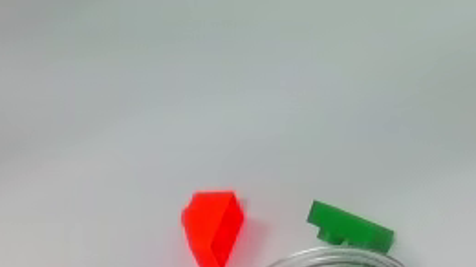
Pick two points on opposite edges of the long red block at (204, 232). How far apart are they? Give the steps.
Real size ≈ 2.3 cm
Edges: (185, 232), (238, 232)
Size in pixels = 238 − 185 = 53 px
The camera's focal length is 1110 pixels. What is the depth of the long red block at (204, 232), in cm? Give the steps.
Depth = focal length × real size / size in pixels = 1110 × 2.3 / 53 = 48.2 cm
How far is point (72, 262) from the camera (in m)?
0.487
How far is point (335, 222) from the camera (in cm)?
44.1
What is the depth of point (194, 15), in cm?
63.0
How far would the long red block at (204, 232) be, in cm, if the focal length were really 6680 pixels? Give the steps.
Depth = focal length × real size / size in pixels = 6680 × 2.3 / 53 = 289.9 cm
